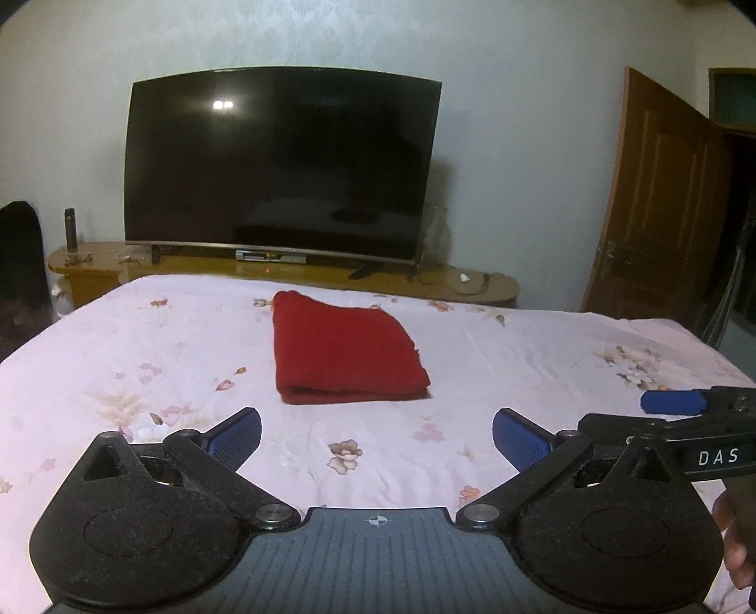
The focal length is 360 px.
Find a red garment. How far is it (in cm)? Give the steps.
Pixel: (343, 349)
Endpoints: (273, 349), (413, 342)
Size in pixels = sqrt((413 - 273)^2 + (349 - 342)^2) = 140 px
Physical size: about 24.3 cm
Distance = focal length * physical size / size in pixels = 360 * 24.3 / 140 = 62.5 cm
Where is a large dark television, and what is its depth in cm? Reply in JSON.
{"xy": [282, 166], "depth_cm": 111.3}
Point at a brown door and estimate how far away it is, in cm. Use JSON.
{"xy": [656, 202], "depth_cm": 128.5}
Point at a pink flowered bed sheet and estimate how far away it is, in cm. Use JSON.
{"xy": [142, 359], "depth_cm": 48.5}
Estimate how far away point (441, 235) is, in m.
1.38
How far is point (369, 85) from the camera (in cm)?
99.9
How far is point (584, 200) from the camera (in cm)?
141.7
